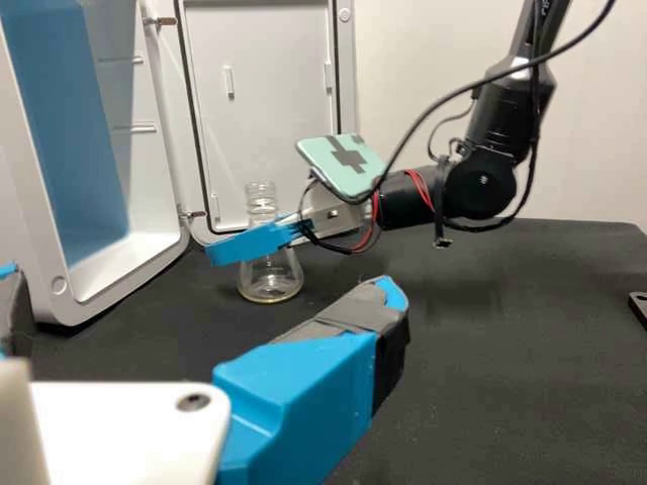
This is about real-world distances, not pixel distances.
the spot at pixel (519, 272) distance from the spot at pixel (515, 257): 4.4 cm
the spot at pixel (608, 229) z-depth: 66.4 cm
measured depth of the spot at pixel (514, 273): 53.0 cm
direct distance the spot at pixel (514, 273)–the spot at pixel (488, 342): 15.7 cm
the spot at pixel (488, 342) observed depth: 40.4 cm
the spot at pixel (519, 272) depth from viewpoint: 53.3 cm
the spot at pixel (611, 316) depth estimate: 44.7 cm
